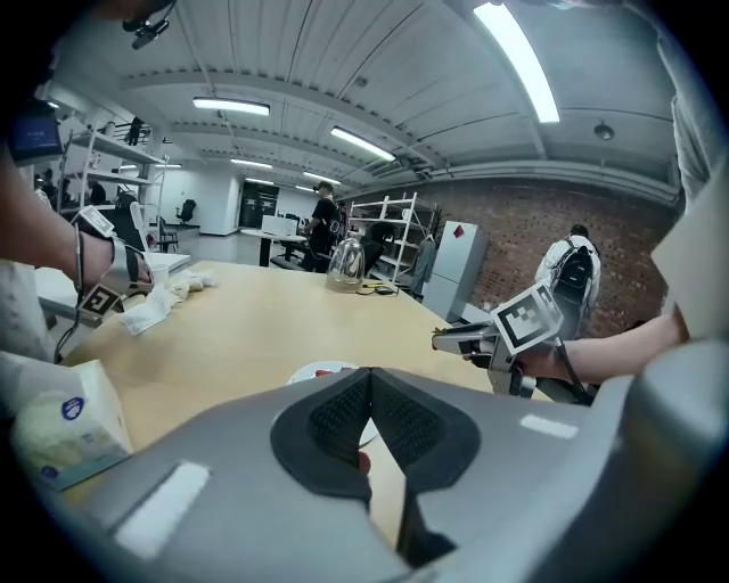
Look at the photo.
**Question:** What's the 3D distance the spot at pixel (243, 206) to the spot at pixel (434, 236)?
**Answer:** ~6.15 meters

**Question:** I'd like the distance from the camera to the spot at pixel (419, 237).
**Answer:** ~3.64 meters

**Question:** I need to know which of the spot at pixel (434, 236) and the spot at pixel (387, 203) is farther from the camera.
**Answer:** The spot at pixel (387, 203)

**Question:** Using depth, how far is the spot at pixel (419, 237) from the spot at pixel (509, 204)?
**Answer:** ~1.90 meters

**Question:** Please tell me whether the spot at pixel (509, 204) or the spot at pixel (234, 302) is farther from the camera.
**Answer:** The spot at pixel (509, 204)

**Question:** What depth would a depth sensor at the camera report for the spot at pixel (428, 163)?
**Answer:** ~2.88 meters

